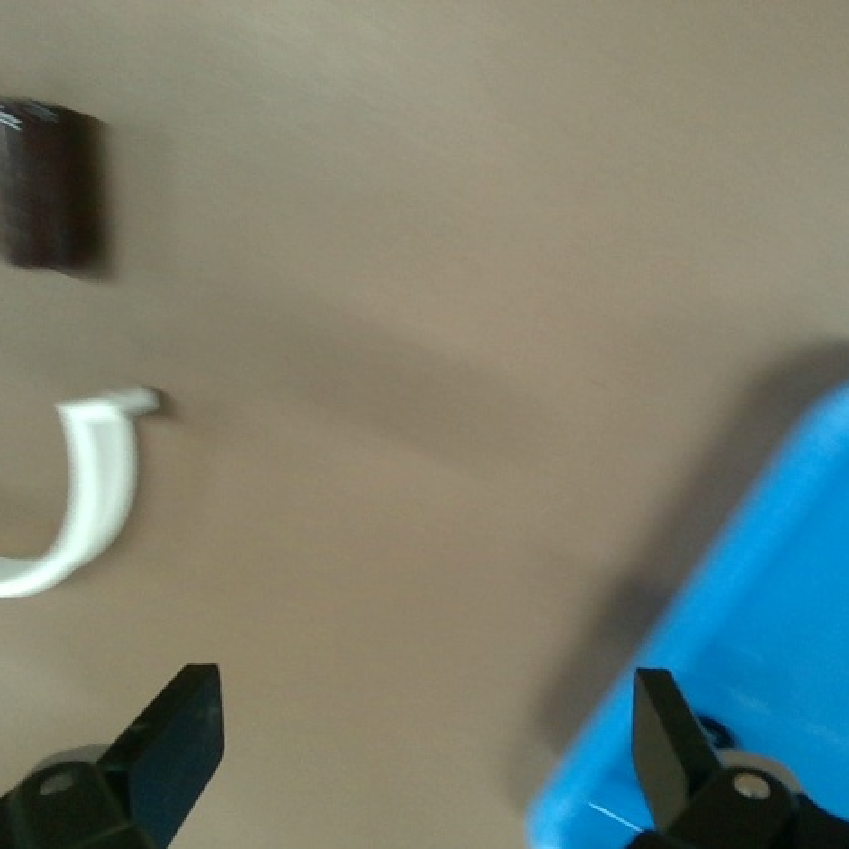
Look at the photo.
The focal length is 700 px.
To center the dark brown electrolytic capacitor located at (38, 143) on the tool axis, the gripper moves 6 inches to the left and 7 inches up.
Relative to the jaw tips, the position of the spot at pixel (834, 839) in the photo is lower.
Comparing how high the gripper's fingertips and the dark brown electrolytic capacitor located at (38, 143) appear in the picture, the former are lower.
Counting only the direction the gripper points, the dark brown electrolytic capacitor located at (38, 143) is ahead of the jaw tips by 4 inches.
